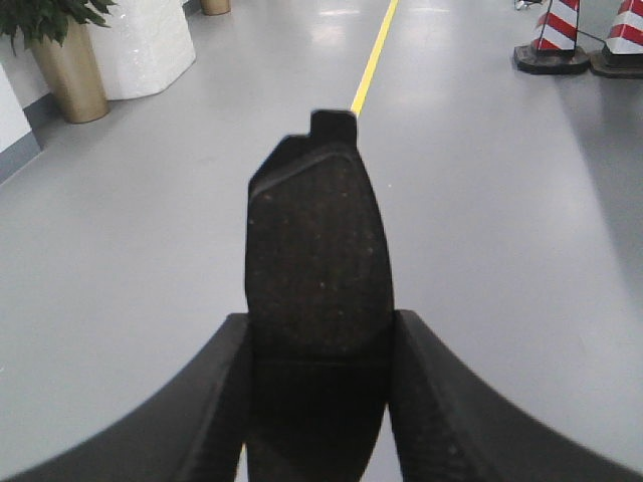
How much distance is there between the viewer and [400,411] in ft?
0.37

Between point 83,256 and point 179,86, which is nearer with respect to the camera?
point 83,256

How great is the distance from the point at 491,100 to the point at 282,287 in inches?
105.06

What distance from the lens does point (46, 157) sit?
7.956 ft

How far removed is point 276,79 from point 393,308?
3012 millimetres

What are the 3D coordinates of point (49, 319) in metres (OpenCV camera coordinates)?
(-0.836, 0.291, 1.547)

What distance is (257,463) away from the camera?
13.5 centimetres

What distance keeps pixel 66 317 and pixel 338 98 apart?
174.3cm

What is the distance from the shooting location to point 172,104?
2812 mm

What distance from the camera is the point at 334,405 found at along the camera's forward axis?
0.423 feet

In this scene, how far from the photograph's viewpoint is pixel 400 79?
285.9cm

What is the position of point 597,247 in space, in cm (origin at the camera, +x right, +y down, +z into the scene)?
(90.3, 7.1, 163.8)

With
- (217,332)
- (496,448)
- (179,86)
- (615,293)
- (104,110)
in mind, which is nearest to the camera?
(496,448)

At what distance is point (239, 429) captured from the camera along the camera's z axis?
0.11 meters

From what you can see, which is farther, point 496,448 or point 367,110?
point 367,110

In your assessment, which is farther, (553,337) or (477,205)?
(477,205)

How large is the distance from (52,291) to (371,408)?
1.77 metres

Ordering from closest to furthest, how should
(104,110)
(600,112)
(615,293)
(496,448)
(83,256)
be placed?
(496,448) < (615,293) < (83,256) < (600,112) < (104,110)

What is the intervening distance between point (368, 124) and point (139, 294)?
1.38 m

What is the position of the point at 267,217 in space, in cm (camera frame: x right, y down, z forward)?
(-1.4, -0.2, 12.8)

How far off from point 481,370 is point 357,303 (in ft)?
4.16

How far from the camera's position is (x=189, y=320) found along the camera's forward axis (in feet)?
4.91

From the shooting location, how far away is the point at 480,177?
2011 mm
